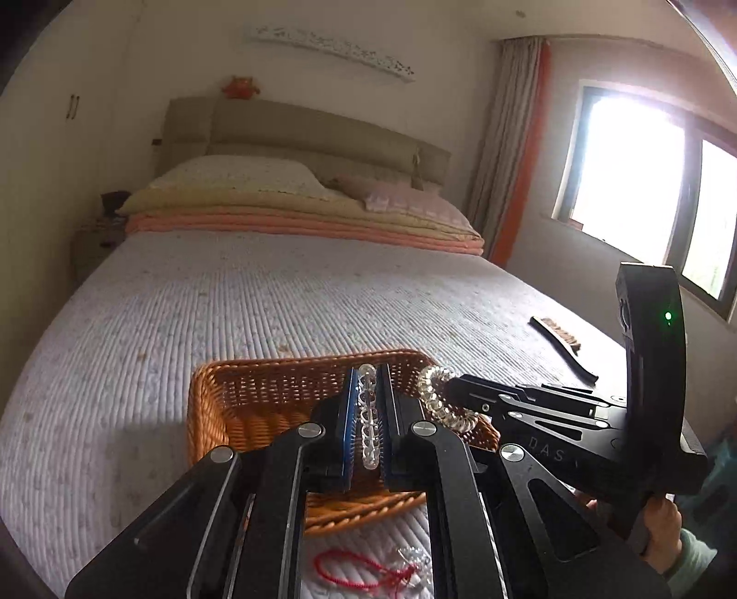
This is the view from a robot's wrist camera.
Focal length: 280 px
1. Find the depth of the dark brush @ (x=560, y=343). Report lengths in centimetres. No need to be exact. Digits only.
65
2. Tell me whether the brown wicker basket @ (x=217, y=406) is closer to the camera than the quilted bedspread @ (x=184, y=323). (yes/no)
Yes
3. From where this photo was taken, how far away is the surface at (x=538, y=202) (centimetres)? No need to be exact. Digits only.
175
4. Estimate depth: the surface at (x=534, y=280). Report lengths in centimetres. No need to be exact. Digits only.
184
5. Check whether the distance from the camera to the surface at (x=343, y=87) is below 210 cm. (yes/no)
Yes
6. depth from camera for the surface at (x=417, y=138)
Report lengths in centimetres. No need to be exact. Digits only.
180
